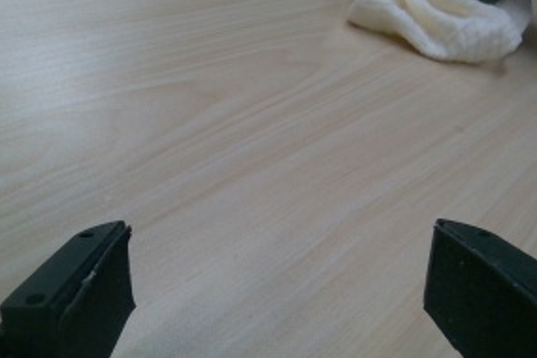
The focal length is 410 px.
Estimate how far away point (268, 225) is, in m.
0.172
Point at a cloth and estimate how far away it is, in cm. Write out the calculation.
Position in the image: (464, 31)
Opposite edges: (362, 28), (524, 28)
Span in pixels = 524 - 362 = 162 px
Real span ~ 12.2 cm
Distance from the camera = focal length * real span / span in pixels = 410 * 12.2 / 162 = 30.9 cm
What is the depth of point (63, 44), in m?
0.216
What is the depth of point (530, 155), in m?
0.246
